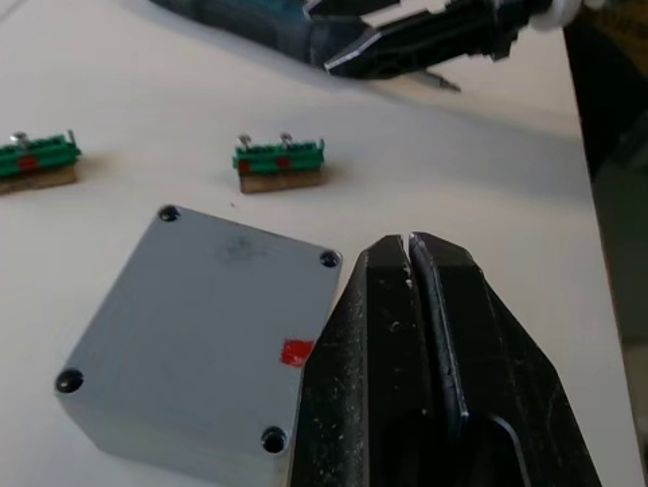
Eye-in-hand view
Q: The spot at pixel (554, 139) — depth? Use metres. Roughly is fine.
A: 0.35 m
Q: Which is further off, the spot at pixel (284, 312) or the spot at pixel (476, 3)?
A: the spot at pixel (476, 3)
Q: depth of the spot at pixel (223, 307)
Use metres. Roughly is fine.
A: 0.17 m
